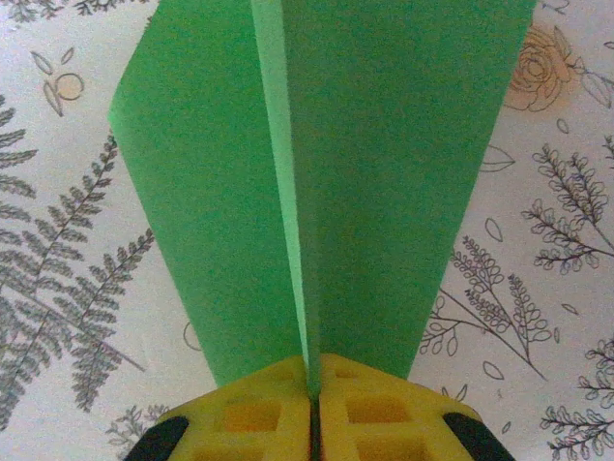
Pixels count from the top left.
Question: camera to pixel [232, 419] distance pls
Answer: 6.9 centimetres.

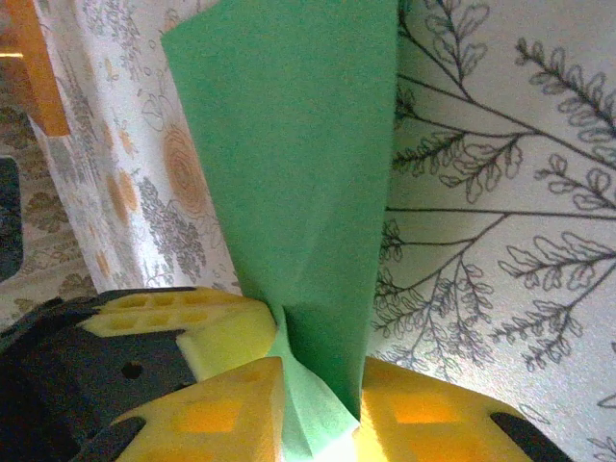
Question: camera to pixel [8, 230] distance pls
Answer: 13.2 centimetres.

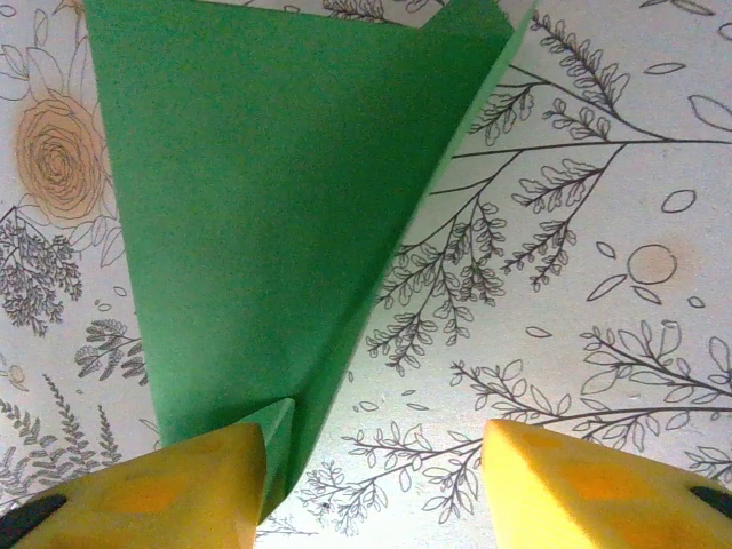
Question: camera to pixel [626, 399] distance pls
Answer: 10.2 centimetres.

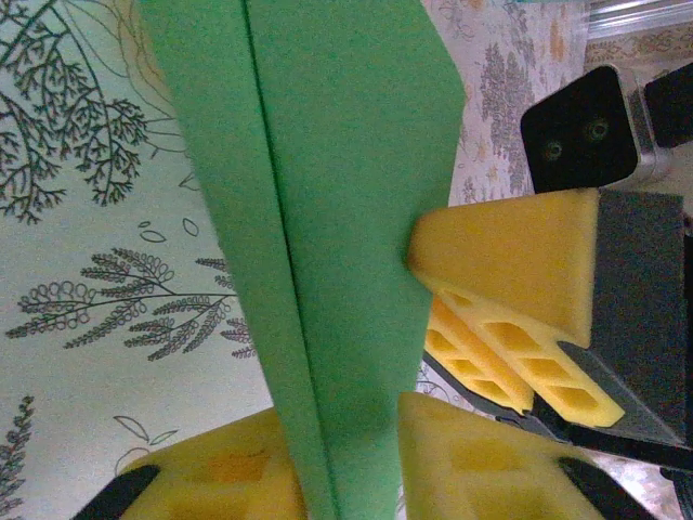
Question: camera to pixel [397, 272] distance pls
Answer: 9.0 centimetres.

